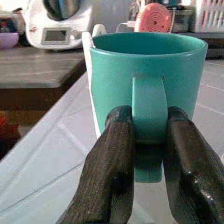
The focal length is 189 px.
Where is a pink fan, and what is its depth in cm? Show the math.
Pixel: (153, 17)
Edges: (136, 17), (171, 17)
Apparent size = 171 - 136 = 35 px
True size ≈ 12.9 cm
Distance from the camera = focal length · true size / apparent size = 189 · 12.9 / 35 = 69.7 cm
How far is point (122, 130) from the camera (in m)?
0.071
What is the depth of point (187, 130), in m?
0.071
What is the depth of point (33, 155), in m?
0.211
